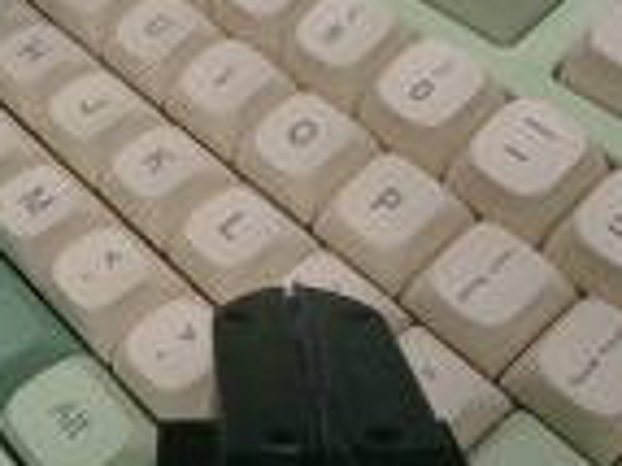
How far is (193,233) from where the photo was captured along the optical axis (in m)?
0.145

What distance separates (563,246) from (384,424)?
0.073m

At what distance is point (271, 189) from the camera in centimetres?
15.3

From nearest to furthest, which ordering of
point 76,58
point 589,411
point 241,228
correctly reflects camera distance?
1. point 589,411
2. point 241,228
3. point 76,58

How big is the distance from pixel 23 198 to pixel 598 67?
0.092 meters

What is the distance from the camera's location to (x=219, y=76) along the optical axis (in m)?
0.162

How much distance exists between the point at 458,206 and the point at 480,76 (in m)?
0.021

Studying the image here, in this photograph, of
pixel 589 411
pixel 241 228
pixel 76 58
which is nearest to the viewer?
pixel 589 411

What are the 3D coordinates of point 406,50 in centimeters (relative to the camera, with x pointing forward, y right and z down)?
(15.5, 1.5, -2.9)

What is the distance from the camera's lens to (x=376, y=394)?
0.250 ft

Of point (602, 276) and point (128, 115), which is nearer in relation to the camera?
point (602, 276)

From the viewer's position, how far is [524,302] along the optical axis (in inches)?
5.18

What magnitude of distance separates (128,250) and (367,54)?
0.050m

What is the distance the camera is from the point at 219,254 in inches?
5.61

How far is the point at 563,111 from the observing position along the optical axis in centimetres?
15.4

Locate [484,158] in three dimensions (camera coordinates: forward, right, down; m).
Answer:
(0.144, 0.025, -0.011)

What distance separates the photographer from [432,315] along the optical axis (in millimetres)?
136

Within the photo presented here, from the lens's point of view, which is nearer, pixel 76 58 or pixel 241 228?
pixel 241 228

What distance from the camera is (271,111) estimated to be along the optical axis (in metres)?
0.159

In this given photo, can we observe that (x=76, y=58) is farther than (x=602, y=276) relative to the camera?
Yes

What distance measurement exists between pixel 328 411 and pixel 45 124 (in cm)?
10.7

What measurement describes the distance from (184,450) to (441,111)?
8.2cm

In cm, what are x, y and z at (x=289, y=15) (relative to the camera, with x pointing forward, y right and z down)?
(16.6, -0.4, -3.7)
